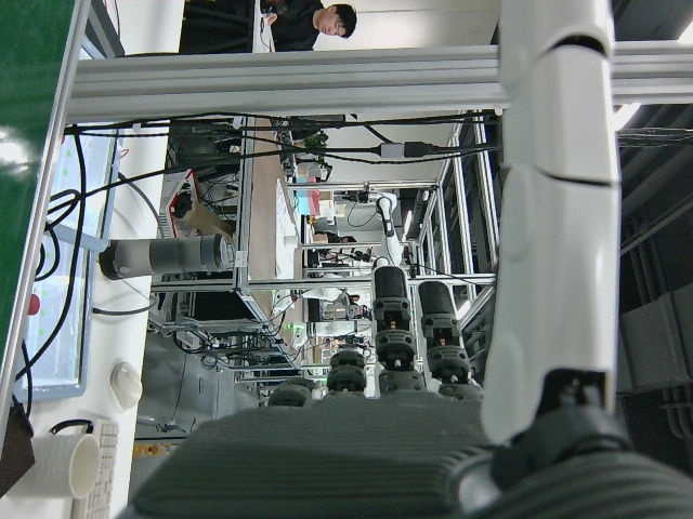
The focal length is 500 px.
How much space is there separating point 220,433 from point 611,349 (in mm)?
116

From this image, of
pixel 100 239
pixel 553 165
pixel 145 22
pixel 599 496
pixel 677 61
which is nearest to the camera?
pixel 599 496

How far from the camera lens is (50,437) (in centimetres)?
67.2

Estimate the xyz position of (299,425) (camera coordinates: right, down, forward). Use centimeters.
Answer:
(-1.6, 5.4, 16.7)

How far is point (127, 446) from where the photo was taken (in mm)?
992

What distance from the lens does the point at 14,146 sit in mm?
282

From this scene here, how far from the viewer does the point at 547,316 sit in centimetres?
12.6

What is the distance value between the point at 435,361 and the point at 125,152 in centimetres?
95.0

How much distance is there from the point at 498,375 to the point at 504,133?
7.4cm

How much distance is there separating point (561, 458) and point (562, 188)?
0.226 ft

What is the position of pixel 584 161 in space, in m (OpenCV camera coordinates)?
(0.060, -0.026, 0.128)

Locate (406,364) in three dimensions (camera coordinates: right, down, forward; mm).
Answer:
(27, 47, 233)

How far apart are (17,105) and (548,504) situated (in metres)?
0.326

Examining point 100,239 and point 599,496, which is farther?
point 100,239

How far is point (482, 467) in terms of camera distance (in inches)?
4.32

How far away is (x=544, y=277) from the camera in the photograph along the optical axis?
0.417 feet

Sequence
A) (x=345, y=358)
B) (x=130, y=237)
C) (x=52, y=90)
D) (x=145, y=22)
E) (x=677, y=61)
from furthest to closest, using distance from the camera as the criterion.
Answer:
(x=145, y=22) → (x=130, y=237) → (x=677, y=61) → (x=52, y=90) → (x=345, y=358)

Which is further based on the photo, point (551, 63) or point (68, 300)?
point (68, 300)

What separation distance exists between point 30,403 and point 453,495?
0.681 metres

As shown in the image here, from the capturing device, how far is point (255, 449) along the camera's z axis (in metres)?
0.149

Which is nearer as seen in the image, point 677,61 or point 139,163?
point 677,61

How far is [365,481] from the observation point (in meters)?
0.133

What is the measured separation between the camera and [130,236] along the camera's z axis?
1030 mm
